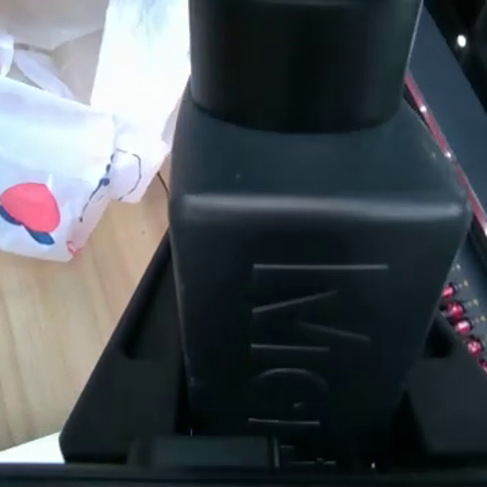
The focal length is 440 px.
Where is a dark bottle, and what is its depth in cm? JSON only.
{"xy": [319, 215], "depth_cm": 4.7}
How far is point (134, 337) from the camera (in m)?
0.083
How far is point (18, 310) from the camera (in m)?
0.215
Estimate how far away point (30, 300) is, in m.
0.226
